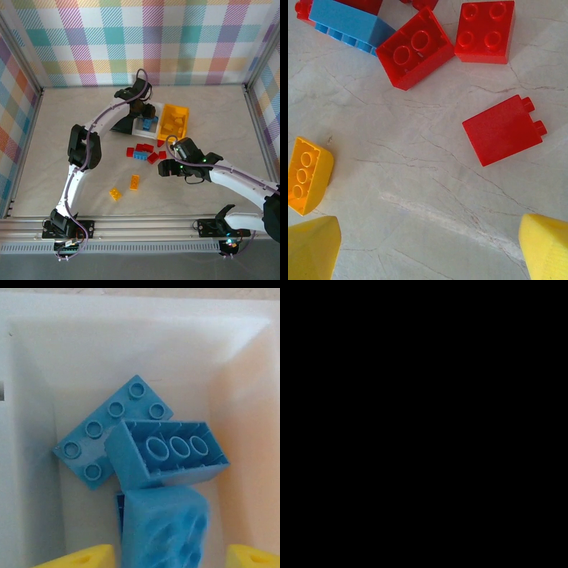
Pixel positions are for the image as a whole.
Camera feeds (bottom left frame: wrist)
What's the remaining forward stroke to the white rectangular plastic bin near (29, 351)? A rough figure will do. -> Roughly 5 cm ahead of the tips.
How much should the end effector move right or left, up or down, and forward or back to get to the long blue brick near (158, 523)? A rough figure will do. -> 0 cm to the left, 1 cm up and 1 cm forward.
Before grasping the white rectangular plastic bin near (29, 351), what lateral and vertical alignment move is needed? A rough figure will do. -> Correction is 6 cm to the left and 6 cm up.
